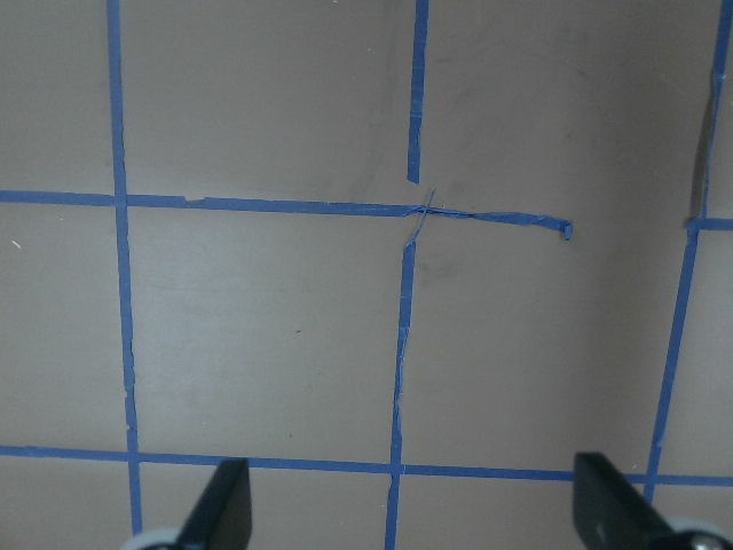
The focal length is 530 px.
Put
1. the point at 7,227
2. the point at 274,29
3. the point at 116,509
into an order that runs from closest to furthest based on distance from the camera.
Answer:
1. the point at 274,29
2. the point at 7,227
3. the point at 116,509

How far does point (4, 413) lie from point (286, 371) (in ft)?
0.876

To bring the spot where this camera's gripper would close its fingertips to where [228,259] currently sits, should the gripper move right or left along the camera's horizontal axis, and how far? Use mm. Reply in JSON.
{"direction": "left", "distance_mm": 131}

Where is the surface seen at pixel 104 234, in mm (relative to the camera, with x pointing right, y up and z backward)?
(-224, 36, -452)

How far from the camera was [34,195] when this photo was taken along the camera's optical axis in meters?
0.446

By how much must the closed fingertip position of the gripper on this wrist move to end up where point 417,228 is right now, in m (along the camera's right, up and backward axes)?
(0.029, 0.098, -0.286)

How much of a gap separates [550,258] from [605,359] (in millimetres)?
105

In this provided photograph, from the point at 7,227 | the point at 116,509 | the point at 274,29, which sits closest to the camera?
the point at 274,29

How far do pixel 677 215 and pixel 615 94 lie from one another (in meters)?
0.113

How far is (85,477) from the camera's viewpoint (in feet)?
1.640

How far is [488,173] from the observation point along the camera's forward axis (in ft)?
1.429

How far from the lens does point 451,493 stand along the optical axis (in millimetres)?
496

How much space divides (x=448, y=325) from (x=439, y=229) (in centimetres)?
8.5

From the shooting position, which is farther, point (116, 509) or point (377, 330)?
point (116, 509)

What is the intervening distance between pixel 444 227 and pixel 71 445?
1.300 ft

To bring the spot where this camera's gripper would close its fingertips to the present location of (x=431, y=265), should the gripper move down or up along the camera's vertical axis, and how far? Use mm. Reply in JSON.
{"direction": "up", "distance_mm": 68}

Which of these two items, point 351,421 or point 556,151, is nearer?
point 556,151

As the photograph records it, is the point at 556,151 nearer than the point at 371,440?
Yes

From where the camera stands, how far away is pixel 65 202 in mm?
447

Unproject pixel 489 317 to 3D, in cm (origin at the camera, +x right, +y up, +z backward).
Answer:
(10.5, -3.5, -46.1)

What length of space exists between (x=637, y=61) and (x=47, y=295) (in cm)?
52.7

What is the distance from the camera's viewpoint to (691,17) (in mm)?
408

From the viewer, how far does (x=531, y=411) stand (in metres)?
0.477

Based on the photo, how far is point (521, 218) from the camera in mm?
442

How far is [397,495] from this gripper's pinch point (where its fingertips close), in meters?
0.368

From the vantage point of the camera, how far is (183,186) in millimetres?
443

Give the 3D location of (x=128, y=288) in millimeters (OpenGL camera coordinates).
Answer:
(-207, -10, -461)
